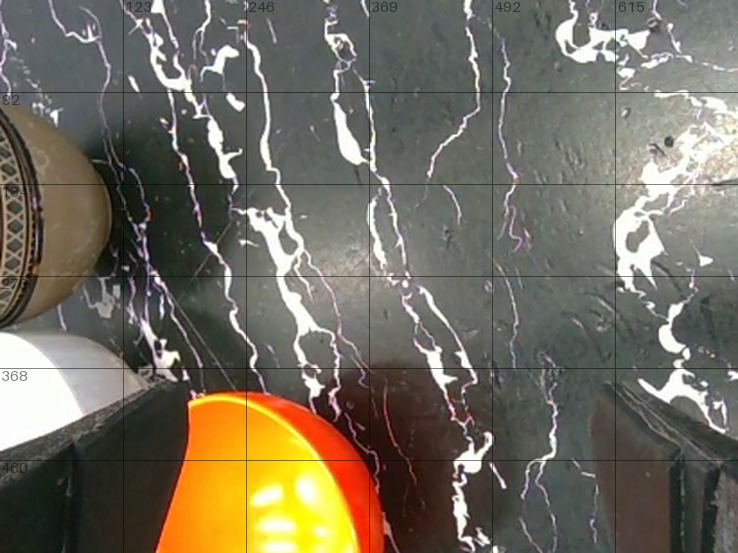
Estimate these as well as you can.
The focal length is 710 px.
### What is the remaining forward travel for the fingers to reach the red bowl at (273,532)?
about 4.3cm

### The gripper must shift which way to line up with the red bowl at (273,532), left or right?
left

